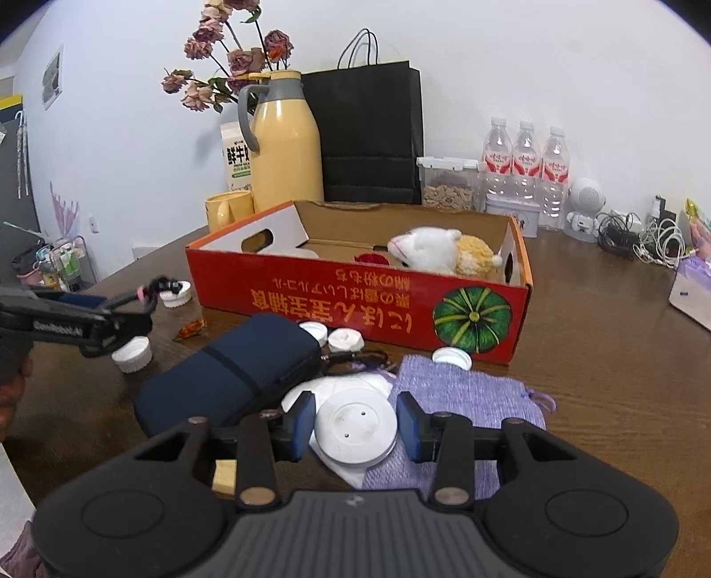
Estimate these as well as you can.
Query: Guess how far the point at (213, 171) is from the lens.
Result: 34.6 inches.
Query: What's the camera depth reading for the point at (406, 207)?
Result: 17.0 inches.
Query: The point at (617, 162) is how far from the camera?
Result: 19.2 inches.
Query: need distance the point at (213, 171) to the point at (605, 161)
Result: 41.6 inches.
